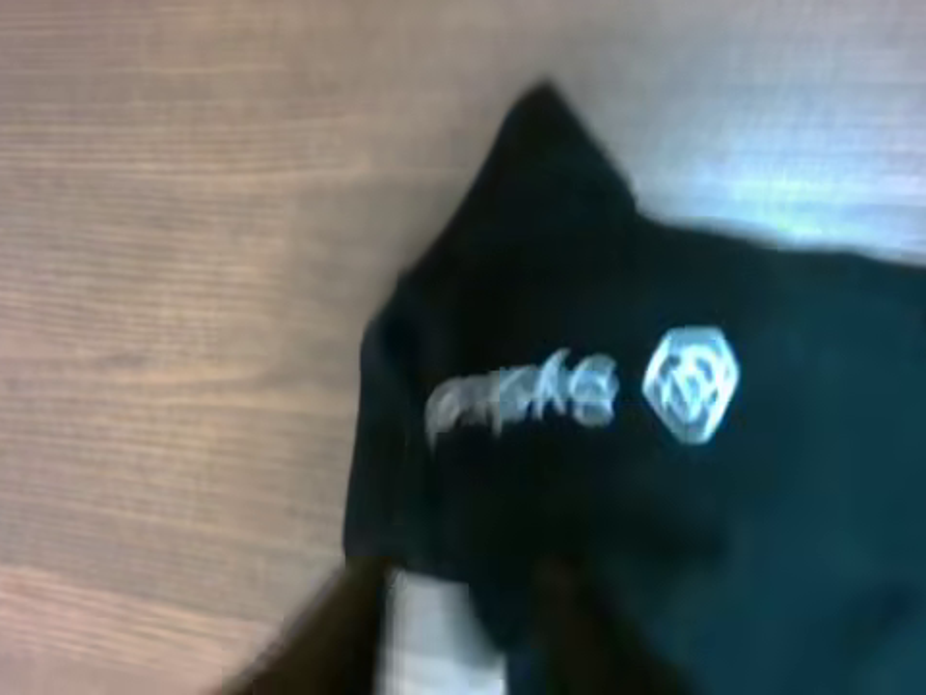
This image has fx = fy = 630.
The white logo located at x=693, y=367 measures 24 millimetres across.
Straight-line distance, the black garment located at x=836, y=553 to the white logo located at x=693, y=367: 121 millimetres.
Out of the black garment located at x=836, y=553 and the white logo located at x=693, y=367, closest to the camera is the white logo.
